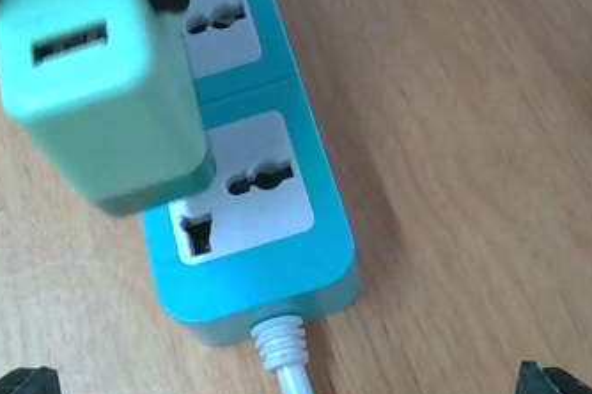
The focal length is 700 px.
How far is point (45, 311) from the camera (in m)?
0.198
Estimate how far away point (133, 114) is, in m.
0.111
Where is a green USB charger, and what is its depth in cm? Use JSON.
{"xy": [93, 66], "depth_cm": 10.7}
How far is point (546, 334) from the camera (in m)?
0.179
